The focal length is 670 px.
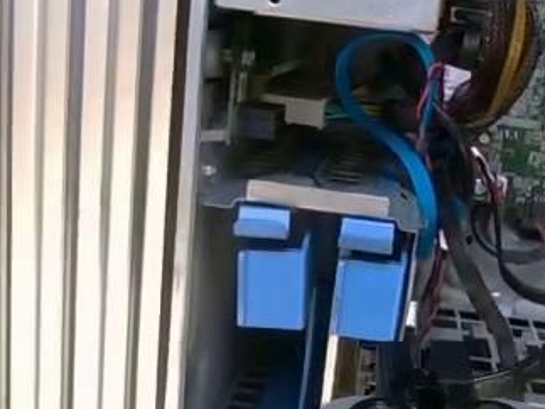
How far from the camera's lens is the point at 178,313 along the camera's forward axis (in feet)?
0.69

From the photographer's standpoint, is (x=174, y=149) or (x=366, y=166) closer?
(x=174, y=149)

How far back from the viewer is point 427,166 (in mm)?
248

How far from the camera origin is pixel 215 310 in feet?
0.85

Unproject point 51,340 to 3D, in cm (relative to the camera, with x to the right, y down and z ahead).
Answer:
(-13.1, 8.1, 42.8)

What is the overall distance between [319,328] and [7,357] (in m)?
0.27

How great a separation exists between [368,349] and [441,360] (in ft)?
0.24

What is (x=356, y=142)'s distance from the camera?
0.27 meters

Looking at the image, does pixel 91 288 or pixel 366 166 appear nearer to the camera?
pixel 366 166

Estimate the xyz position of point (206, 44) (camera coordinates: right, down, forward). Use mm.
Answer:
(-18, -45, 191)

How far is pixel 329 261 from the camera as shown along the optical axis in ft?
0.74

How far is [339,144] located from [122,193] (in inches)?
6.77

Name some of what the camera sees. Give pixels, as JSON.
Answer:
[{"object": "blue disk wire", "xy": [414, 166]}]

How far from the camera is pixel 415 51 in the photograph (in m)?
0.26

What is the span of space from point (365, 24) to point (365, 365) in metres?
0.11

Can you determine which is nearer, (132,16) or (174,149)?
(174,149)

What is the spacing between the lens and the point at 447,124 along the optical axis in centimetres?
24.5

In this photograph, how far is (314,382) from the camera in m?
0.26
